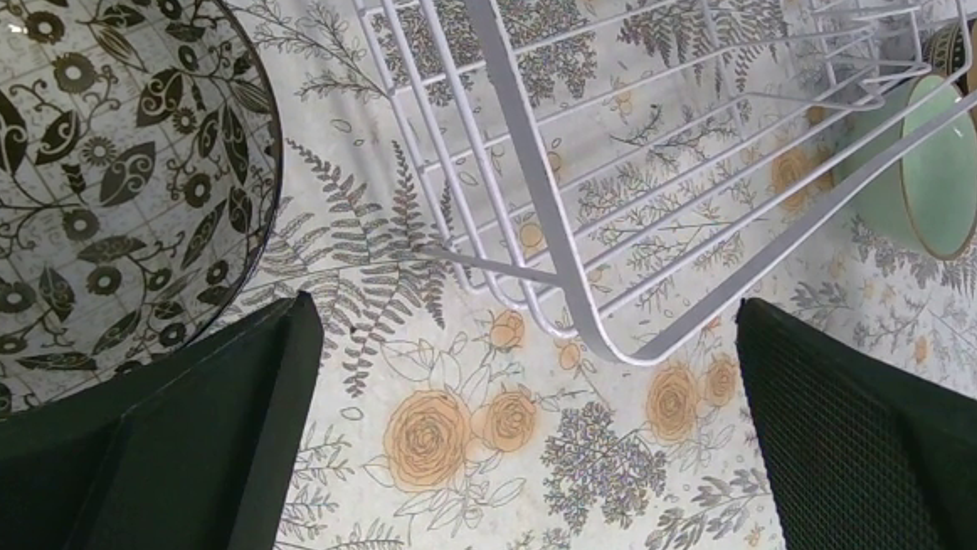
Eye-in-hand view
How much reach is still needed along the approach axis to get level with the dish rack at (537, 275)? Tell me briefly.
The dish rack: 1.6 inches.
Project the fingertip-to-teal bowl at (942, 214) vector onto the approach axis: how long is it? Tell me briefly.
Roughly 9.1 inches ahead of the tips.
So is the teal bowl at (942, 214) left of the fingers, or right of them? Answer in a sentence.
For the teal bowl at (942, 214), it's right.
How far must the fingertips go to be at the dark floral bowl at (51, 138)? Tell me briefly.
Estimated at 5.7 inches.
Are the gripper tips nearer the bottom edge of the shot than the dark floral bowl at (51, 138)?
Yes.
